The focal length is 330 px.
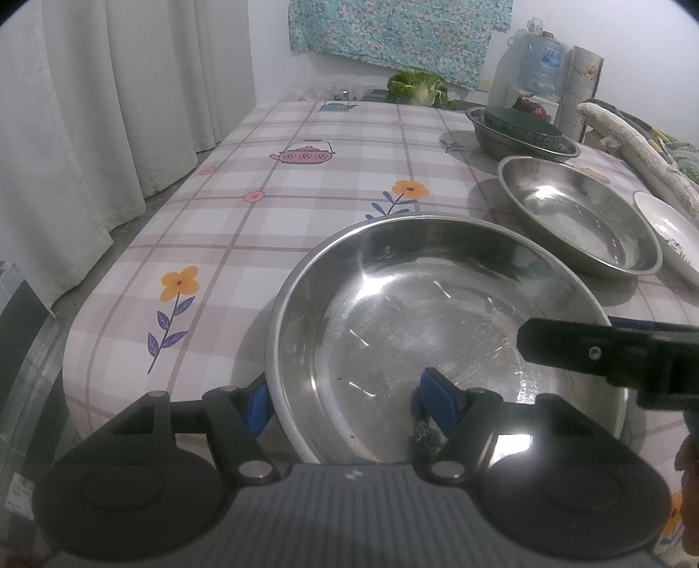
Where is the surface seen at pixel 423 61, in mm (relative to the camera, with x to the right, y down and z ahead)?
(443, -1476, 1619)

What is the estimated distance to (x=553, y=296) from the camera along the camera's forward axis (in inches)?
7.24

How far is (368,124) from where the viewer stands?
1.435 feet

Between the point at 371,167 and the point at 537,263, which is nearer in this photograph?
the point at 537,263

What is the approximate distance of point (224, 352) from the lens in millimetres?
174

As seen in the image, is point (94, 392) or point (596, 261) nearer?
point (94, 392)

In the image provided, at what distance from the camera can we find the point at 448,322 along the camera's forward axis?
183 millimetres

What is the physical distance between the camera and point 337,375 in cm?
15.5

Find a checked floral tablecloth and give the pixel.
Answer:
[262, 184]

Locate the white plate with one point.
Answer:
(673, 236)

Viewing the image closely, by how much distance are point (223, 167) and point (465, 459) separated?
1.243ft

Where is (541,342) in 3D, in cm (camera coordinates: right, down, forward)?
(7.5, 1.8, 11.4)

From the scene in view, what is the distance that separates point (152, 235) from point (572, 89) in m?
2.30

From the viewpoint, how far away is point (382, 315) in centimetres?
18.2

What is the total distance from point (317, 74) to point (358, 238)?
7.087 feet

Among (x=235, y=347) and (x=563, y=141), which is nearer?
(x=235, y=347)

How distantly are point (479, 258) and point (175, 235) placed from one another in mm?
243

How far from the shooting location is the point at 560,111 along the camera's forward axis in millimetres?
1526

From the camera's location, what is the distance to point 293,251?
0.24 metres
